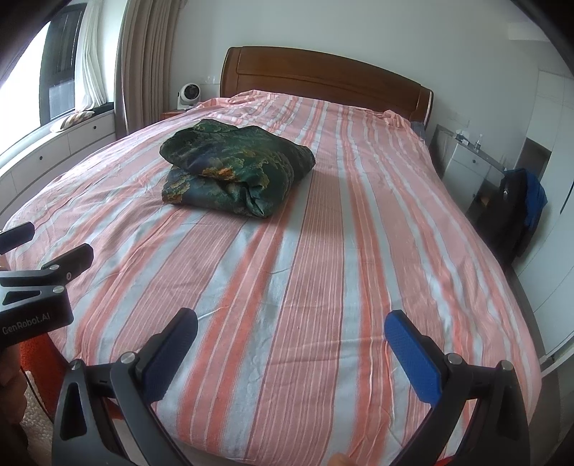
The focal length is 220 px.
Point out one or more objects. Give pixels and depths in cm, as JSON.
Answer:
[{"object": "white cabinet", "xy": [466, 161], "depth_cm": 125.2}]

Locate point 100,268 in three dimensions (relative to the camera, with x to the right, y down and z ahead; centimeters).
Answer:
(-30.5, 3.6, 25.8)

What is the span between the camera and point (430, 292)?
33.3 centimetres

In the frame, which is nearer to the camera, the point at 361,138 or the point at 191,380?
the point at 191,380

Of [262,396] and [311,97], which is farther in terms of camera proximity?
[311,97]

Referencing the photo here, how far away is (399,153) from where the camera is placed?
3.718 feet

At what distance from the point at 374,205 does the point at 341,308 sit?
0.341 meters

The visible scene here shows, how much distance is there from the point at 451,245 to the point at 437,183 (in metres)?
0.617

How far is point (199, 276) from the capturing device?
0.958 ft

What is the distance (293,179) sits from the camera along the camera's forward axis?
0.482 metres

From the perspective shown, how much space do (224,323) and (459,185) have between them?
6.498 ft

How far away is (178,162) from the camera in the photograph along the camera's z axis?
1.276 ft

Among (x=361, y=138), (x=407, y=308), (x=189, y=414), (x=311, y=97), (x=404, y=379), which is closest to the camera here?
(x=189, y=414)

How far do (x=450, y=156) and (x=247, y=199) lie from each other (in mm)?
1763

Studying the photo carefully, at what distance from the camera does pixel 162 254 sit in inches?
12.15

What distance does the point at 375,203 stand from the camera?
547 millimetres

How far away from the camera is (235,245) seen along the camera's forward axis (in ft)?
1.151

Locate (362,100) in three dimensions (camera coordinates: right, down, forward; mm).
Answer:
(586, -1172, 1430)
